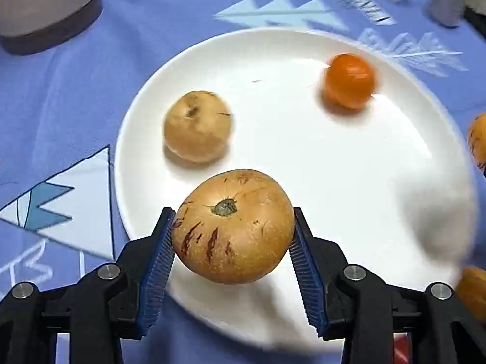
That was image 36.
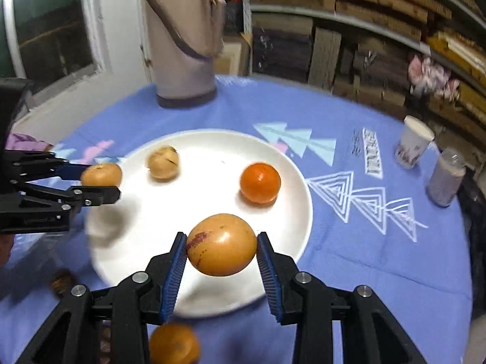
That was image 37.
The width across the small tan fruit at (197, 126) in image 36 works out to 0.043 meters.
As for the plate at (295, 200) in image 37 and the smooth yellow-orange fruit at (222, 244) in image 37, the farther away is the plate.
